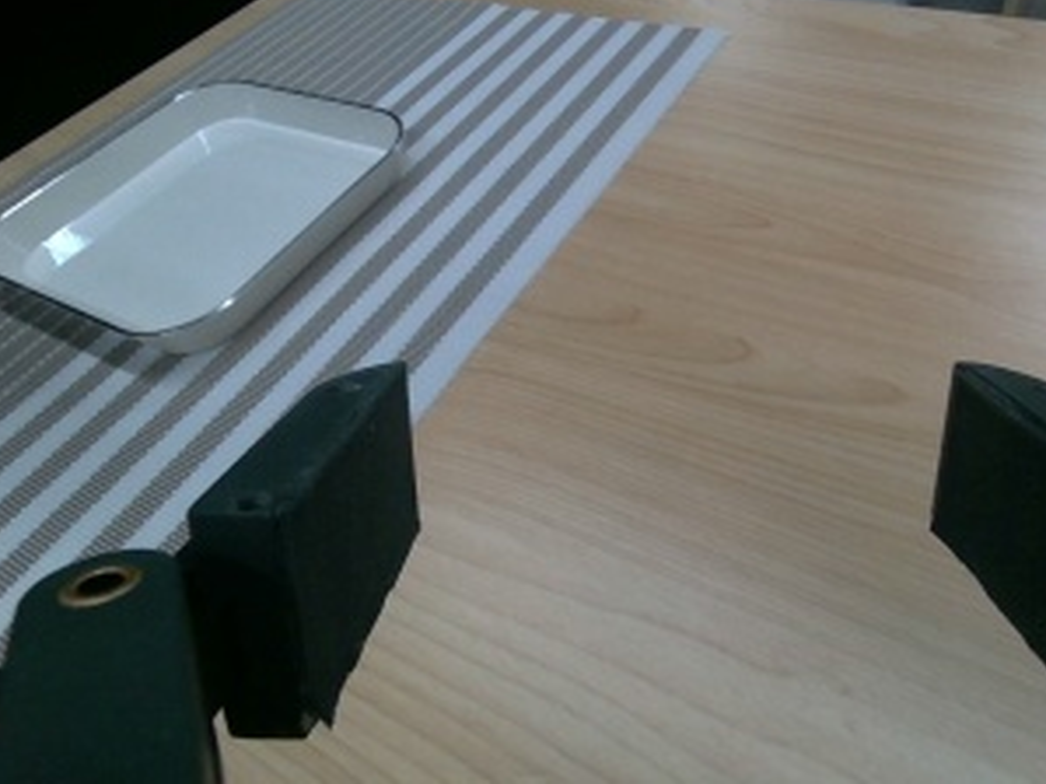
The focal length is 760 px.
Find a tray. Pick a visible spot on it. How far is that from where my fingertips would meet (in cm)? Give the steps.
Where the fingertips would meet: at (674, 407), depth: about 11.2 cm
Tray: at (169, 232), depth: about 33.9 cm
Ahead = object depth - fingertip depth = 33.9 - 11.2 = 22.7 cm
Right of the fingertips: about -20.8 cm
Down from the fingertips: about -6.5 cm
Straight-line distance = sqrt(ahead^2 + right^2 + down^2) = sqrt(22.7^2 + (-20.8)^2 + (-6.5)^2) = 31.5 cm
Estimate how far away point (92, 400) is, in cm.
27.6
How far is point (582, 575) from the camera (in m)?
0.21
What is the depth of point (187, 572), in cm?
6.5
